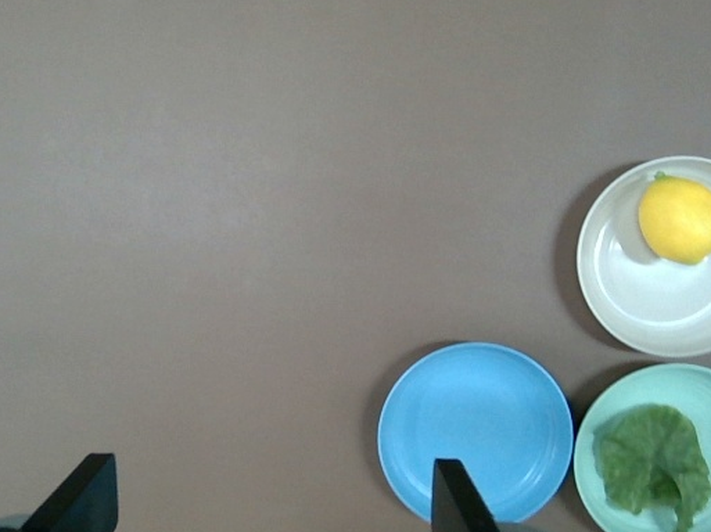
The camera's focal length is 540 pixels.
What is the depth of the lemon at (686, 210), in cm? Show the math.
Actual size ≈ 7.3 cm
Edge pixels: (663, 257), (699, 185)
Apparent size = √((699 − 663)² + (257 − 185)²) = 80 px
Depth = focal length × actual size ÷ apparent size = 540 × 7.3 ÷ 80 = 49.3 cm
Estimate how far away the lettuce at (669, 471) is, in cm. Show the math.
Actual size ≈ 10.7 cm
Edge pixels: (606, 493), (706, 460)
Apparent size = √((706 − 606)² + (493 − 460)²) = 105 px
Depth = focal length × actual size ÷ apparent size = 540 × 10.7 ÷ 105 = 55.0 cm
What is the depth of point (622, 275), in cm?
54.6
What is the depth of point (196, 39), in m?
0.56
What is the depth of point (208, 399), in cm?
58.1
